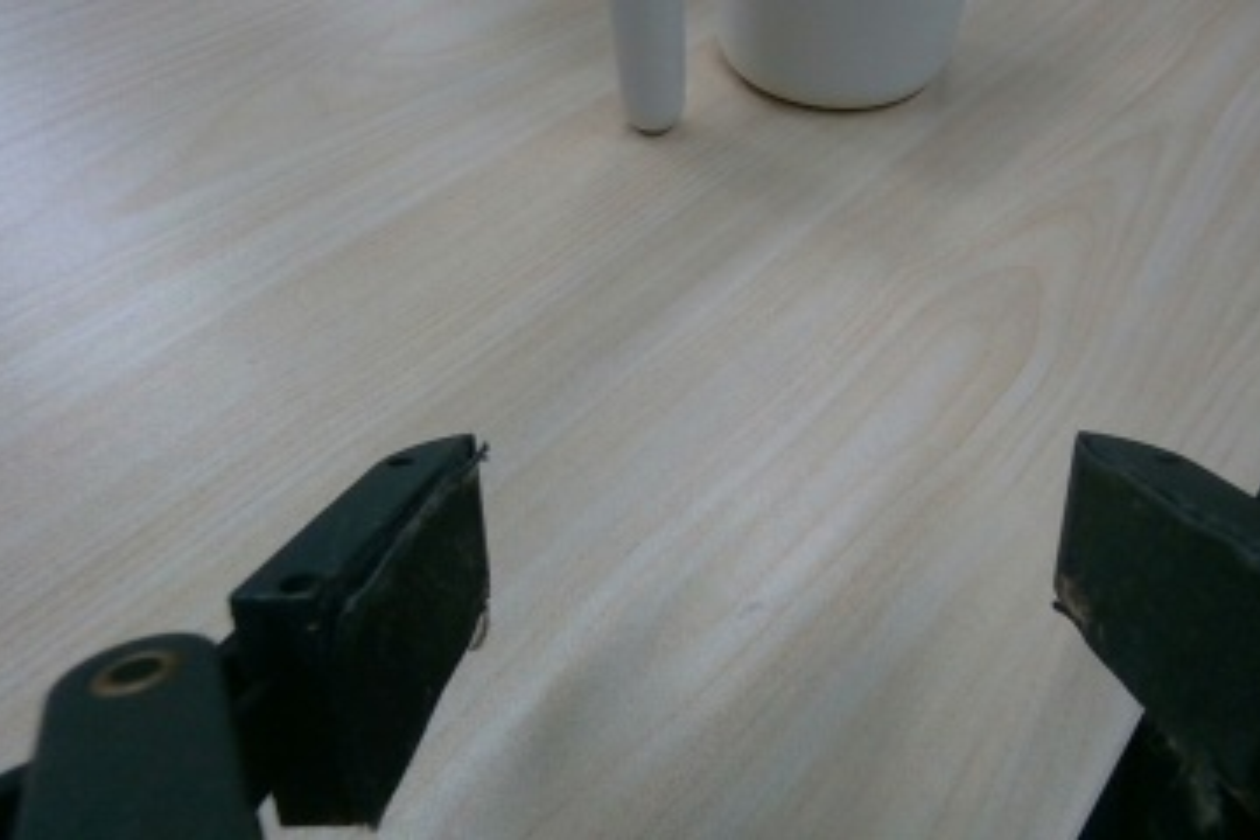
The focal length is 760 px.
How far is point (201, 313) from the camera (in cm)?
17.0
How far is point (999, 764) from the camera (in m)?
0.117
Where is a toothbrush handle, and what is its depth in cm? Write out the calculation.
Pixel: (649, 61)
Opposite edges: (617, 68), (684, 68)
Apparent size = 684 - 617 = 67 px
Actual size ≈ 1.7 cm
Depth = focal length * actual size / apparent size = 760 * 1.7 / 67 = 19.3 cm
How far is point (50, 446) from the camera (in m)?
0.149
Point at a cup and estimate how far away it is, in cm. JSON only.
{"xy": [845, 50], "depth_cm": 20.0}
